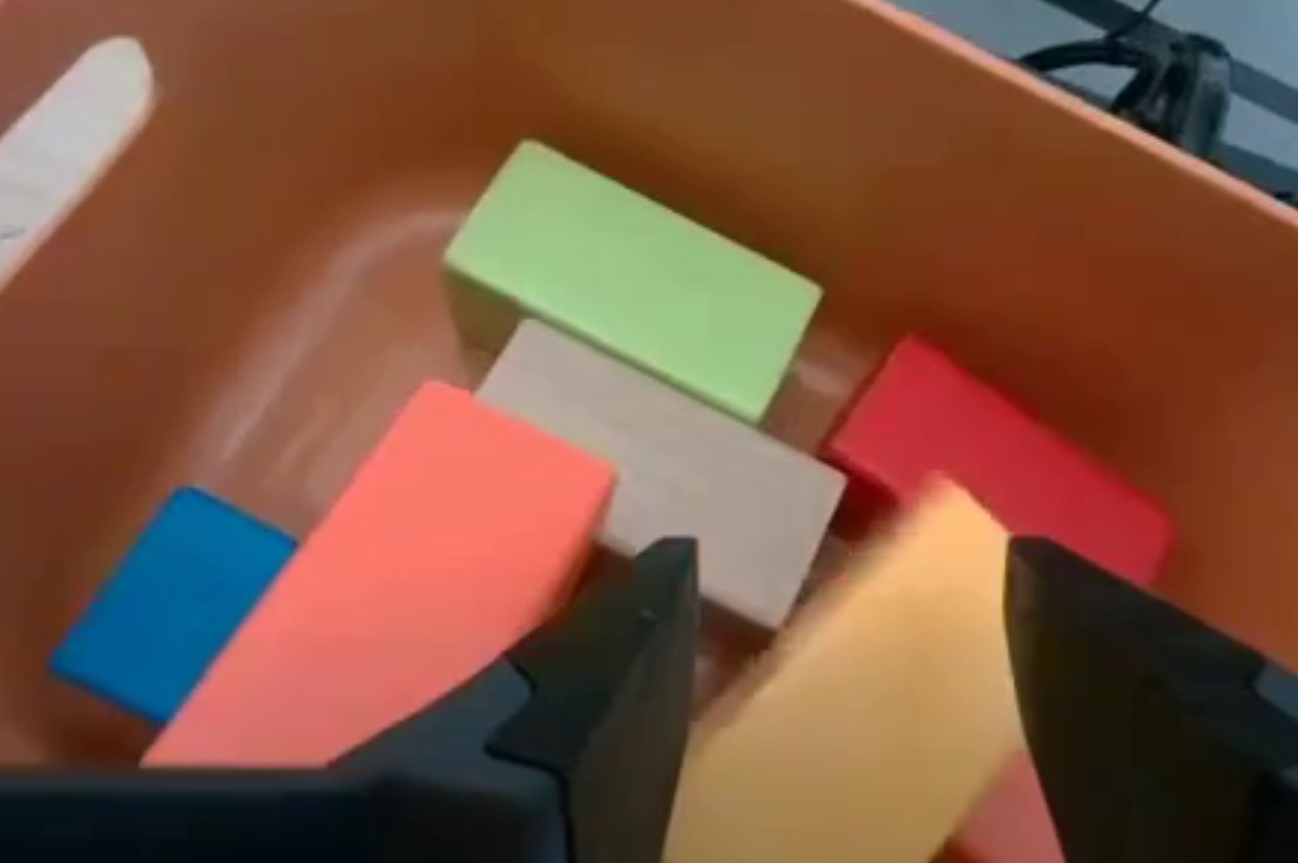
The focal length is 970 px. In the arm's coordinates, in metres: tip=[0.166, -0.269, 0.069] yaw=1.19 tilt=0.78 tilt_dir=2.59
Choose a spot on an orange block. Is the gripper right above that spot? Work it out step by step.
Orange block: at (430, 574)
Where the gripper would land: (776, 640)
Error right in the image ≈ -0.048 m
Error up in the image ≈ 0.000 m
Image right, in the arm's axes = (cos(yaw), sin(yaw)) = (cos(1.19), sin(1.19)) = (0.372, 0.928)
Image up, in the arm's axes = (-sin(yaw), cos(yaw)) = (-0.928, 0.372)
Move = error right · image right + error up · image up = -0.048 · (0.372, 0.928) + 0.000 · (-0.928, 0.372) = (-0.018, -0.045) m
Target = tip + move = (0.166, -0.269) + (-0.018, -0.045) = (0.148, -0.314) m
Length of the move = √((-0.018)² + (-0.045)²) = 0.048 m
Lined up (within 0.02 m)? 0.048 ≥ 0.02, so no
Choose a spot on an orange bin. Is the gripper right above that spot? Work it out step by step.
Orange bin: at (394, 19)
Where the gripper would land: (776, 640)
Error right in the image ≈ -0.068 m
Error up in the image ≈ 0.094 m
Image right, in the arm's axes = (cos(yaw), sin(yaw)) = (cos(1.19), sin(1.19)) = (0.372, 0.928)
Image up, in the arm's axes = (-sin(yaw), cos(yaw)) = (-0.928, 0.372)
Move = error right · image right + error up · image up = -0.068 · (0.372, 0.928) + 0.094 · (-0.928, 0.372) = (-0.113, -0.028) m
Target = tip + move = (0.166, -0.269) + (-0.113, -0.028) = (0.053, -0.297) m
Length of the move = √((-0.113)² + (-0.028)²) = 0.116 m
Lined up (within 0.02 m)? 0.116 ≥ 0.02, so no
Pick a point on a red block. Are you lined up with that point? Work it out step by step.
Red block: at (926, 427)
Where the gripper would land: (776, 640)
Error right in the image ≈ 0.028 m
Error up in the image ≈ 0.038 m
Image right, in the arm's axes = (cos(yaw), sin(yaw)) = (cos(1.19), sin(1.19)) = (0.372, 0.928)
Image up, in the arm's axes = (-sin(yaw), cos(yaw)) = (-0.928, 0.372)
Move = error right · image right + error up · image up = 0.028 · (0.372, 0.928) + 0.038 · (-0.928, 0.372) = (-0.025, 0.040) m
Target = tip + move = (0.166, -0.269) + (-0.025, 0.040) = (0.141, -0.229) m
Length of the move = √((-0.025)² + 0.040²) = 0.047 m
Lined up (within 0.02 m)? 0.047 ≥ 0.02, so no
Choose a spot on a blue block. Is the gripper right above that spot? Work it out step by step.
Blue block: at (205, 560)
Where the gripper would land: (776, 640)
Error right in the image ≈ -0.086 m
Error up in the image ≈ 0.008 m
Image right, in the arm's axes = (cos(yaw), sin(yaw)) = (cos(1.19), sin(1.19)) = (0.372, 0.928)
Image up, in the arm's axes = (-sin(yaw), cos(yaw)) = (-0.928, 0.372)
Move = error right · image right + error up · image up = -0.086 · (0.372, 0.928) + 0.008 · (-0.928, 0.372) = (-0.039, -0.077) m
Target = tip + move = (0.166, -0.269) + (-0.039, -0.077) = (0.127, -0.346) m
Length of the move = √((-0.039)² + (-0.077)²) = 0.086 m
Lined up (within 0.02 m)? 0.086 ≥ 0.02, so no
